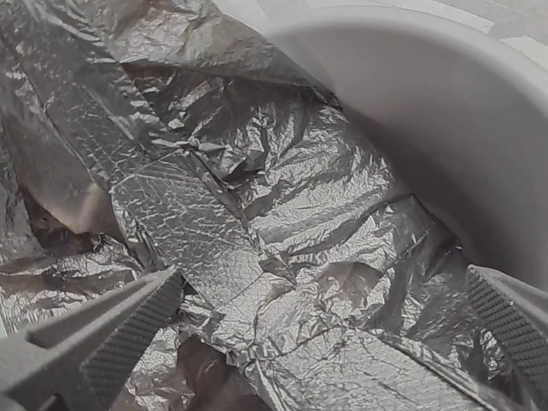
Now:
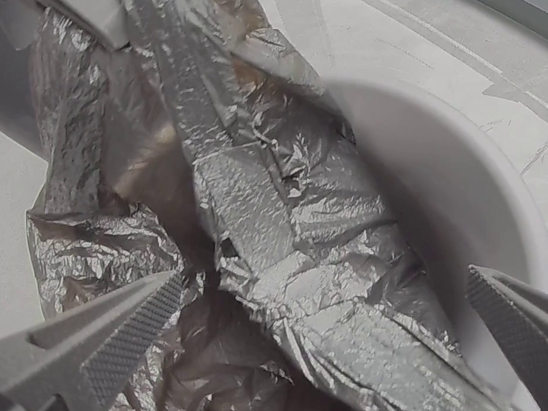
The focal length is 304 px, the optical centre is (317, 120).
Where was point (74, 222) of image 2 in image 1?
[39, 269]
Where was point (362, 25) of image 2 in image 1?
out of view
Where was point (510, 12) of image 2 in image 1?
out of view
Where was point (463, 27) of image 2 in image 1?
out of view
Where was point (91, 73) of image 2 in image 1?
out of view
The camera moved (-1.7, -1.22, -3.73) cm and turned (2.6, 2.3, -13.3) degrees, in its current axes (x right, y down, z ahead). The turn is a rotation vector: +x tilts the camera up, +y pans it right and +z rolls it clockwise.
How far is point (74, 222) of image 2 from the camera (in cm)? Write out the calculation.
In image 1: (39, 269)
Lens distortion: too large to triangulate
Depth by eye ≈ 12.7 cm
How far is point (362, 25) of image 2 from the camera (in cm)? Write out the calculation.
In image 1: out of view, so can't triangulate
Depth by eye ≈ 54.2 cm
